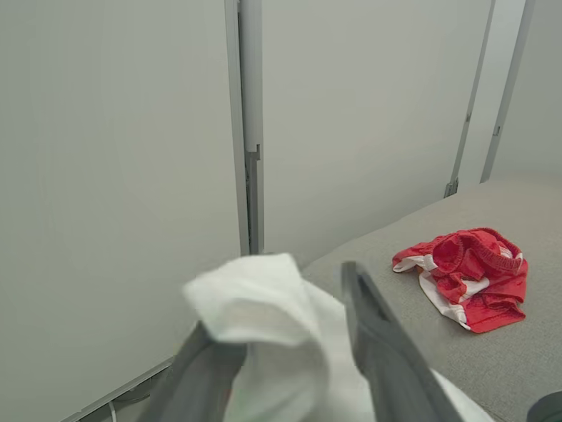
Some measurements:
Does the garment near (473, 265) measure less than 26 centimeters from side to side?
Yes.
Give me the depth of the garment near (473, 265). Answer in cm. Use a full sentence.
The camera is separated from the garment near (473, 265) by 48.7 centimeters.
